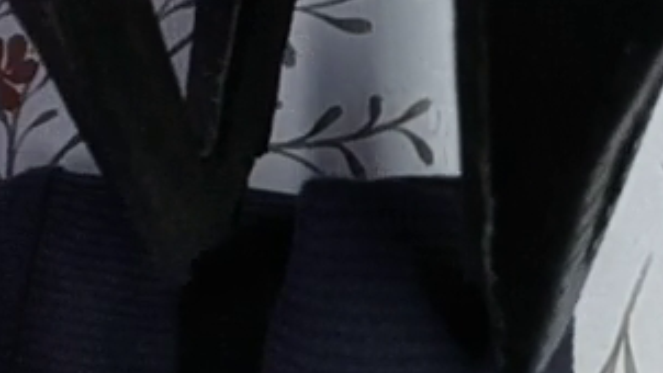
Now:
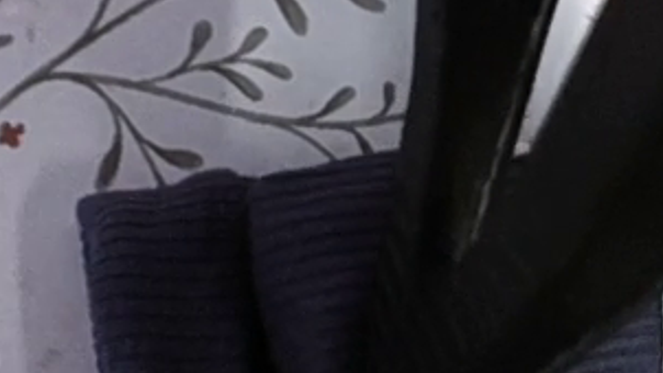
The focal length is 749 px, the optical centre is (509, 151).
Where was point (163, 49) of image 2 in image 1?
hidden
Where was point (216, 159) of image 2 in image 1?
hidden
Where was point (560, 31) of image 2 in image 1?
hidden
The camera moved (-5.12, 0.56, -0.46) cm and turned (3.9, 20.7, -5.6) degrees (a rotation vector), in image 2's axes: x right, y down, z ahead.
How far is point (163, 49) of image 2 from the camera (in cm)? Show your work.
Match in image 1: hidden, so can't triangulate
Estimated depth ≈ 10.4 cm
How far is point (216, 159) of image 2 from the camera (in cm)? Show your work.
Match in image 1: hidden, so can't triangulate
Estimated depth ≈ 10.5 cm
